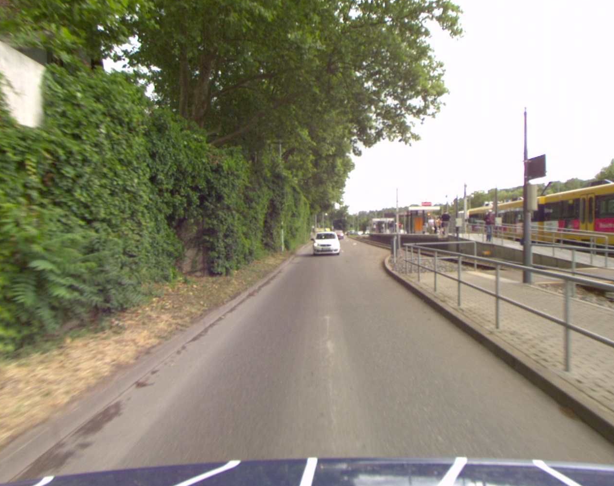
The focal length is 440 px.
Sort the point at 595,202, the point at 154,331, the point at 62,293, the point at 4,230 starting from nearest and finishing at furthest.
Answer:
the point at 4,230
the point at 62,293
the point at 154,331
the point at 595,202

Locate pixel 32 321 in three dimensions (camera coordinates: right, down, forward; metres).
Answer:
(-2.88, 0.82, 4.68)

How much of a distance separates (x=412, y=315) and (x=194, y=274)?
271 inches

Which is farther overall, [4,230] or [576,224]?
[576,224]

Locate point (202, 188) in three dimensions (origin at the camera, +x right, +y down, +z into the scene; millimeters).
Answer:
(-2753, -1448, 11707)

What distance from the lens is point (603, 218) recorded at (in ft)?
72.5

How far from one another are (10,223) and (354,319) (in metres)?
5.63

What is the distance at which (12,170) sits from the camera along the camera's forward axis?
4.68 meters

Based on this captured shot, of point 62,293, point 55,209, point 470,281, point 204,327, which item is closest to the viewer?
point 62,293

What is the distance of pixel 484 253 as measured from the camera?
22.8 m

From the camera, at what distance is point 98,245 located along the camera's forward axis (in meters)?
6.22

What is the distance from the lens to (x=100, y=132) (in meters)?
6.23

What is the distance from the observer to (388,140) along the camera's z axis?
51.5ft

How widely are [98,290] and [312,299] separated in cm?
583

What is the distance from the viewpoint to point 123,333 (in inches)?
266

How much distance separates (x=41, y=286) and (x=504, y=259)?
65.0ft

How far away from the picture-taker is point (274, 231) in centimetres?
2441

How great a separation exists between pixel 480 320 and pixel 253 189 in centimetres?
1049

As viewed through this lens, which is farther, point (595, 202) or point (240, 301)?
point (595, 202)

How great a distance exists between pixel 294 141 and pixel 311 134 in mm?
1700

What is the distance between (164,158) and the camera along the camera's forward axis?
30.8 ft

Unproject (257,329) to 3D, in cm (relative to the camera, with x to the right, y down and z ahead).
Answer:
(-88, 151, 781)

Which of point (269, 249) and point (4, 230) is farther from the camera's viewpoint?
point (269, 249)
